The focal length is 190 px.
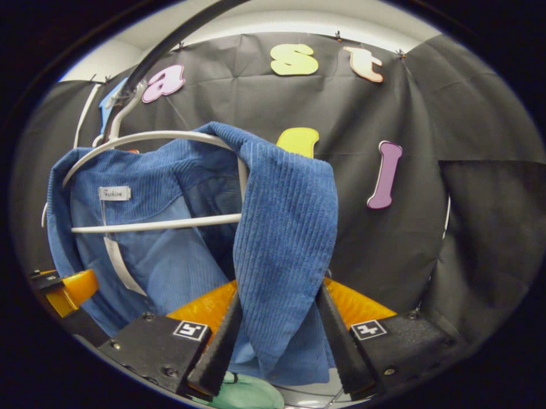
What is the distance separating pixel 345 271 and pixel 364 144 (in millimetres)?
554

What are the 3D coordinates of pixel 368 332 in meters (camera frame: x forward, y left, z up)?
(0.051, -0.040, -0.061)

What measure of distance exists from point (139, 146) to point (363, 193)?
33.14 inches

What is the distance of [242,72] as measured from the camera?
0.522 metres

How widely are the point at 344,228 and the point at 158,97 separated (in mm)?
921

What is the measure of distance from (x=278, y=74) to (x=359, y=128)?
383mm

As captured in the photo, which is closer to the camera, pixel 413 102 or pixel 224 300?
pixel 224 300

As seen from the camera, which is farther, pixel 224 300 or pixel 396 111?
pixel 396 111

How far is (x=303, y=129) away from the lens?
552 mm

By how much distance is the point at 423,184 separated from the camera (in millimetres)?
527

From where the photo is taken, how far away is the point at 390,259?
1.923 feet

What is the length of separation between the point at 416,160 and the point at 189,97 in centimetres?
90.7

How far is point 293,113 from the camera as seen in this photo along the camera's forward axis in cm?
55.0

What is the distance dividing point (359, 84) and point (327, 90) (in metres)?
0.160

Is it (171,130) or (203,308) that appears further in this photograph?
(171,130)

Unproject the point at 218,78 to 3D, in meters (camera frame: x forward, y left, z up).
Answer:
(0.519, 0.216, 0.548)

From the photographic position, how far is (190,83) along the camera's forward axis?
0.512 metres

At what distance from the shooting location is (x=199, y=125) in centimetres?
54.2

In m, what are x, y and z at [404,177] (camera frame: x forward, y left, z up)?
(0.546, -0.484, 0.118)

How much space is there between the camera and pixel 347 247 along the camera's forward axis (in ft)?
2.016

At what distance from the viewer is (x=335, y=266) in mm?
639
